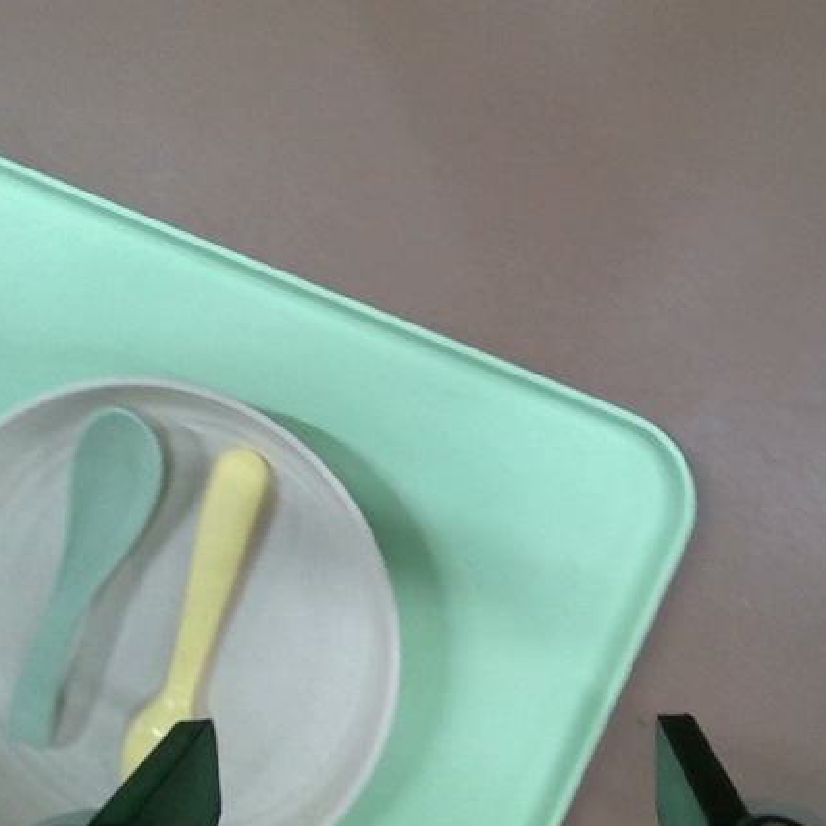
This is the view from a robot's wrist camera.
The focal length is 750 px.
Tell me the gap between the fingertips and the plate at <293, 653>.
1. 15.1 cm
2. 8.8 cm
1.
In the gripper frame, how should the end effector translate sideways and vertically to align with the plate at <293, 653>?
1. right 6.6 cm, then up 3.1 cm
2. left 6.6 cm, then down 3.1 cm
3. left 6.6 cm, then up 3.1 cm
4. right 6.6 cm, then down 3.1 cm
2.
